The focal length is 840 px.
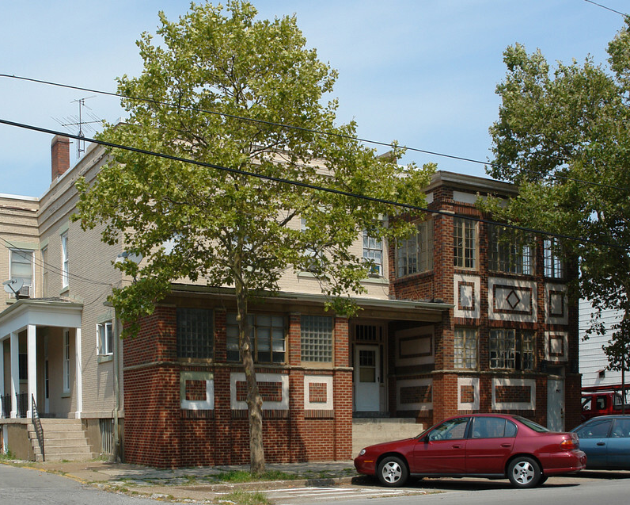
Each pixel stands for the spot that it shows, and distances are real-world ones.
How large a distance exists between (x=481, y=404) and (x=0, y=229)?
58.9 ft

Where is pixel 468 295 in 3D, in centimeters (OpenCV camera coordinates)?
(471, 131, 2600)

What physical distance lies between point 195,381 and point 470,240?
403 inches

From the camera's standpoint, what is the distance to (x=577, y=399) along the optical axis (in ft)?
91.6

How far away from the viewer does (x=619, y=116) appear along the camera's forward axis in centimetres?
2512

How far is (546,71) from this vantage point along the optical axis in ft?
91.7

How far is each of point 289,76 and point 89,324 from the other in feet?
38.5

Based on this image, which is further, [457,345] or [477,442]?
[457,345]

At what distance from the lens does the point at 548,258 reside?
27845 mm

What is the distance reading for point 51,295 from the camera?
29296mm

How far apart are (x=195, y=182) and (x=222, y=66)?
303 cm

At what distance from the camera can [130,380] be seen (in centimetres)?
2189

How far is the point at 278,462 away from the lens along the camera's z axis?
21683 mm

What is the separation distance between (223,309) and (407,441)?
642 centimetres

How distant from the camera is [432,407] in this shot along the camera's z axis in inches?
1000

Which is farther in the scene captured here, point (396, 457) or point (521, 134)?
point (521, 134)

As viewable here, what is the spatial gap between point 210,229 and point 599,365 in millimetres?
30444

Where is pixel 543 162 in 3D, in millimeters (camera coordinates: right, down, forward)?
(7435, -2907, 27923)

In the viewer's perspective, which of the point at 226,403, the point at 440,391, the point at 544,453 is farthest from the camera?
the point at 440,391

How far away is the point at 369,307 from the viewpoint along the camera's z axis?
24.1 metres

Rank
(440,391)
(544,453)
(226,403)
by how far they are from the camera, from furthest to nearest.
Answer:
(440,391)
(226,403)
(544,453)

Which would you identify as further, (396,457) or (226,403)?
(226,403)

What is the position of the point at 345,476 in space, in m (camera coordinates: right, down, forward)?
(0.68, 5.02, 18.74)
